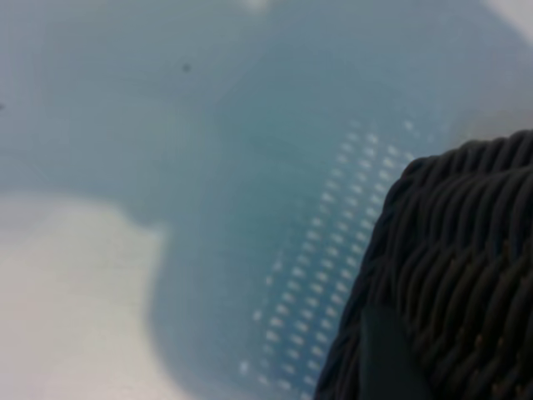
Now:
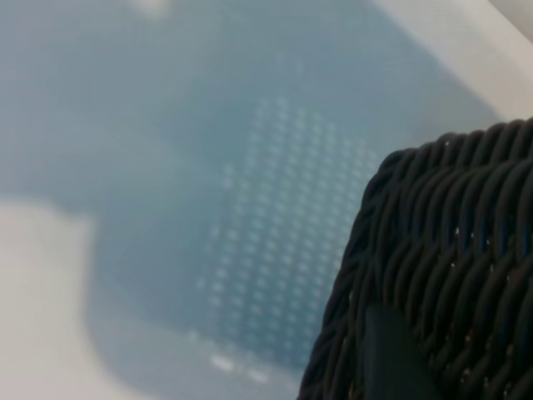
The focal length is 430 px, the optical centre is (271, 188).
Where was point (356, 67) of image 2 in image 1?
out of view
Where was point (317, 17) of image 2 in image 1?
out of view
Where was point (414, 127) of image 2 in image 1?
out of view
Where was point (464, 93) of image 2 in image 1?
out of view
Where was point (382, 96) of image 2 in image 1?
out of view
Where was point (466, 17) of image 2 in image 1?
out of view
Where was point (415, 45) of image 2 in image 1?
out of view
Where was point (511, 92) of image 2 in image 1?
out of view
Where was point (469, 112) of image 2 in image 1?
out of view
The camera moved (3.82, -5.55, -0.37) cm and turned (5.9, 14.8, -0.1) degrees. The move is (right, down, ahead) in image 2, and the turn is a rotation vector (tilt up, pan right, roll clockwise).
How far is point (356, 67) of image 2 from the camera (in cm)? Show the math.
Same point in image 1: out of view, so can't triangulate
Estimated depth ~ 29.4 cm
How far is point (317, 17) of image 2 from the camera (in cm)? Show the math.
Same point in image 1: out of view, so can't triangulate
Estimated depth ~ 27.7 cm
